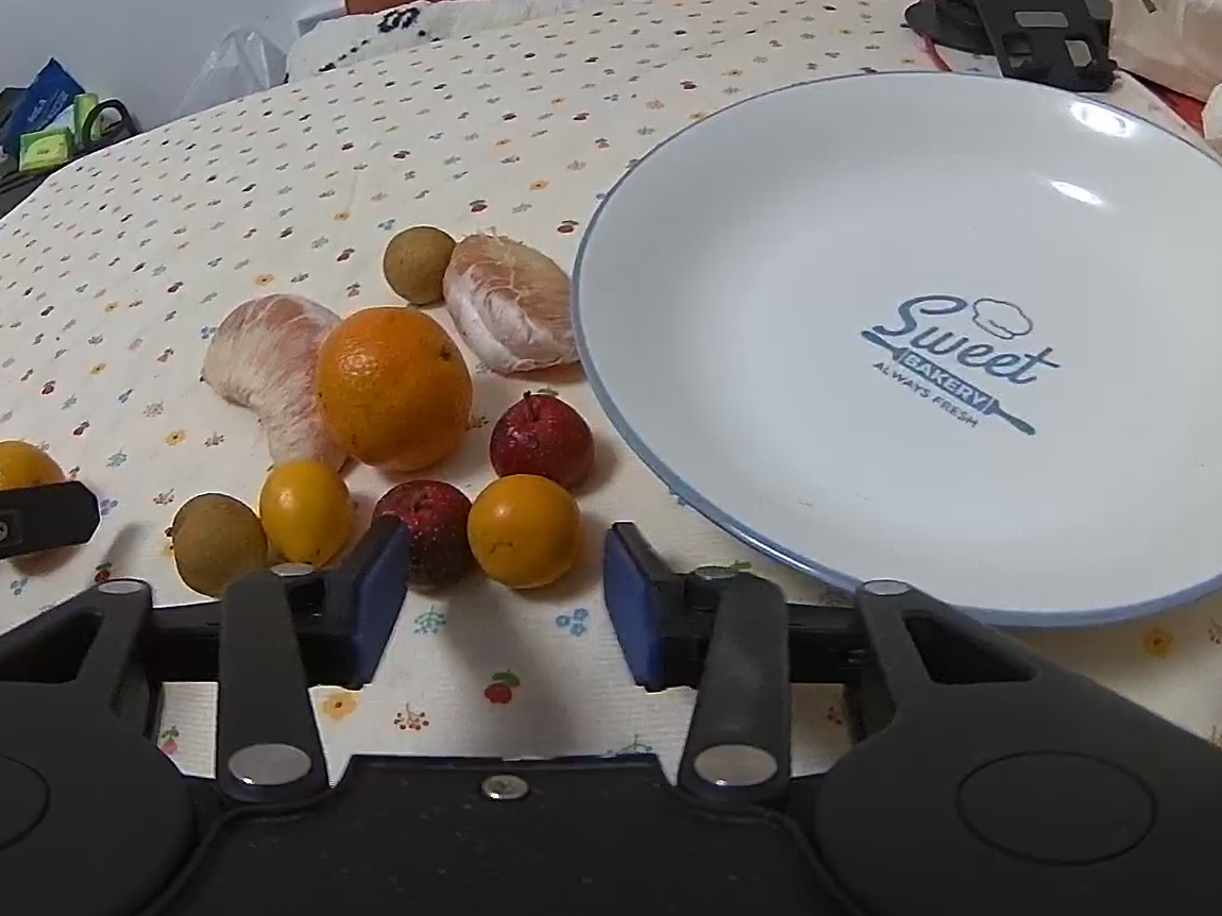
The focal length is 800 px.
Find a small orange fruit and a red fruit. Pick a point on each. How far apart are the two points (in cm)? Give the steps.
Small orange fruit: pixel (389, 376), depth ≈ 19.5 cm
Red fruit: pixel (543, 434), depth ≈ 18.6 cm
Gap across the image ≈ 4.0 cm
Depth gap = 19.5 − 18.6 = 0.9 cm
Straight-line distance = √(gap across the image² + depth gap²) = √(4.0² + 0.9²) = 4.1 cm
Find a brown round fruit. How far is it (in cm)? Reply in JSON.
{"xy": [419, 256], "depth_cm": 26.1}
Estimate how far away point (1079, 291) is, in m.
0.186
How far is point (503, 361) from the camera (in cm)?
22.4
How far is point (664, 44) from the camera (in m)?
0.412
